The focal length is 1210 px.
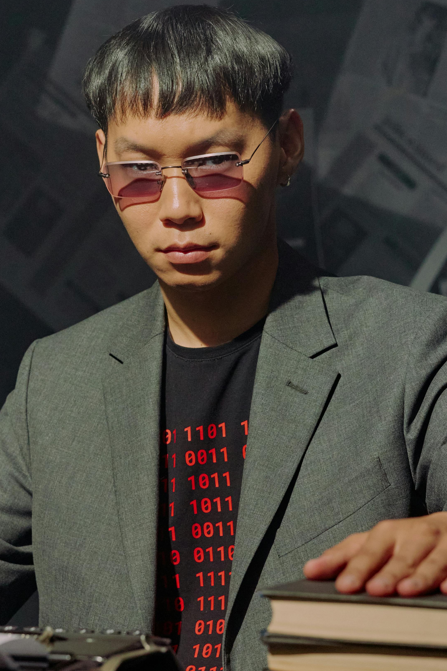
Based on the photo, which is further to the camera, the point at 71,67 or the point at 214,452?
the point at 71,67

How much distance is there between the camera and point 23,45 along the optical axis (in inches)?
127

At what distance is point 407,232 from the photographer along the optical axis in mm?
2947

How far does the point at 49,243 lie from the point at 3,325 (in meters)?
0.25

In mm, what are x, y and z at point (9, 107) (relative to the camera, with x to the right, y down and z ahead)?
(-566, -604, 3235)

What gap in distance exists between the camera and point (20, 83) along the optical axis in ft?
10.6

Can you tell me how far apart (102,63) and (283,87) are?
25 centimetres

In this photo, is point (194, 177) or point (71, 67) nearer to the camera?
point (194, 177)

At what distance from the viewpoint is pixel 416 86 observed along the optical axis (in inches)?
116

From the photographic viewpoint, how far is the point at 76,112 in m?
3.19

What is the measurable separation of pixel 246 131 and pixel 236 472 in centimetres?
45

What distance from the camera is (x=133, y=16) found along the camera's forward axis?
10.4 feet

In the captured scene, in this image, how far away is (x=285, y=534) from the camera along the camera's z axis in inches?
59.2

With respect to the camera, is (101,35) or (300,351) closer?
(300,351)

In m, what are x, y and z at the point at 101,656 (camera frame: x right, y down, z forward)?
(-0.09, 0.23, 0.85)

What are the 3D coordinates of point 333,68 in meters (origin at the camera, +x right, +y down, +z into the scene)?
(0.27, -0.65, 2.98)

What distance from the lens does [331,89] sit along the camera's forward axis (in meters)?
2.99

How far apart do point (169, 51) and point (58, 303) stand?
1.67 m

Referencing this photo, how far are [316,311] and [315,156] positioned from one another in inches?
55.2

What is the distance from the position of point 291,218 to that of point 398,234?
0.27 m

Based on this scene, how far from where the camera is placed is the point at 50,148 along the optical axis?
10.5 ft
